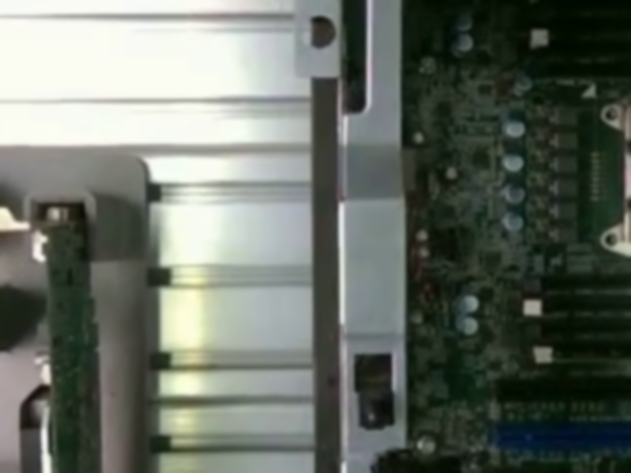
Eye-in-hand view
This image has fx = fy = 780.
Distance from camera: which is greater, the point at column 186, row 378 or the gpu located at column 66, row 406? The point at column 186, row 378.
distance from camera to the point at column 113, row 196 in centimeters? 37.2cm.
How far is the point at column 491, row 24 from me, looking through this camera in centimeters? 34.5cm.
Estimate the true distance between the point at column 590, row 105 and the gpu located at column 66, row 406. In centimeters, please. 25.5cm.
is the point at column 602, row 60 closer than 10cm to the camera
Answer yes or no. No.
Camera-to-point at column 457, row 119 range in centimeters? 34.8cm.
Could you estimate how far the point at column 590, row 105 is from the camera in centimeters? 34.3cm.
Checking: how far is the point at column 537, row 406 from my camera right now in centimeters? 34.5cm.
